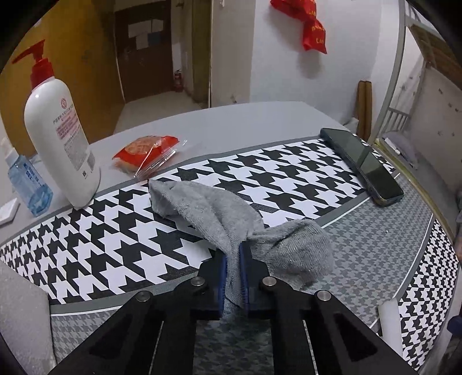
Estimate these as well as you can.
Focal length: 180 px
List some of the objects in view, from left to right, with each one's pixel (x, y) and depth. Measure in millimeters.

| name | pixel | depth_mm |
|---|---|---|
| red packaged snack | [143, 152] | 174 |
| red fire extinguisher | [178, 85] | 2724 |
| black smartphone | [384, 189] | 167 |

